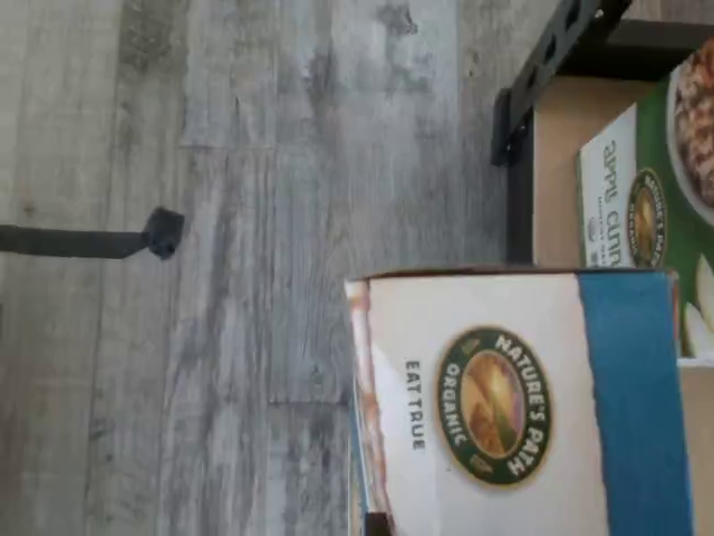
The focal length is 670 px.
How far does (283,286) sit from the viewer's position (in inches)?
18.32

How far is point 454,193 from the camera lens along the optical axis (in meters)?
0.480

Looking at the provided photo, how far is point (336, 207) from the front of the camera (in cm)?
47.6

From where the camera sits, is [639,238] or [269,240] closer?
[639,238]

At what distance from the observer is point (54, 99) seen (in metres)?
0.485

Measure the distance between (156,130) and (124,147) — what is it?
2.6cm

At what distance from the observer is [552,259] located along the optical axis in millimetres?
393

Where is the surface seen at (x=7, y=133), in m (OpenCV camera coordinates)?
(-0.255, -0.104, 0.480)

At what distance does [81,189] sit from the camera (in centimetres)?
47.5

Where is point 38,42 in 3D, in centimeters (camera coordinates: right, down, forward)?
(-23.8, -17.2, 49.1)

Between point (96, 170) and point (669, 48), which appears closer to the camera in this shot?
point (669, 48)

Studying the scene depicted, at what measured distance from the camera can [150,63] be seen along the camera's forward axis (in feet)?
1.608

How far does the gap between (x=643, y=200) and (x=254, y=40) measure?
1.016 feet

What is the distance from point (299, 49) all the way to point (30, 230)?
229mm

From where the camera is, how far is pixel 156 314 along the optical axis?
0.461 meters

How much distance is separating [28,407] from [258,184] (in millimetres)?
214

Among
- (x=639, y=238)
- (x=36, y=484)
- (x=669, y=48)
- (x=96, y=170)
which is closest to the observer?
(x=639, y=238)

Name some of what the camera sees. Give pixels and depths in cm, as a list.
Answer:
- floor (256, 225): 47.2 cm
- green box (640, 189): 31.3 cm
